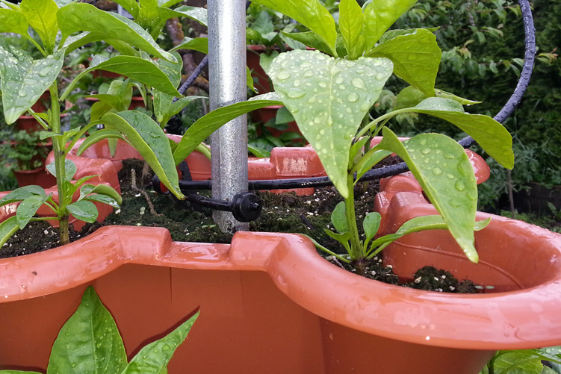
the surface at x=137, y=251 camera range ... 13.0 in
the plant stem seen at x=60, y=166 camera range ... 14.5 in
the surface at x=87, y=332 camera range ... 13.1 in
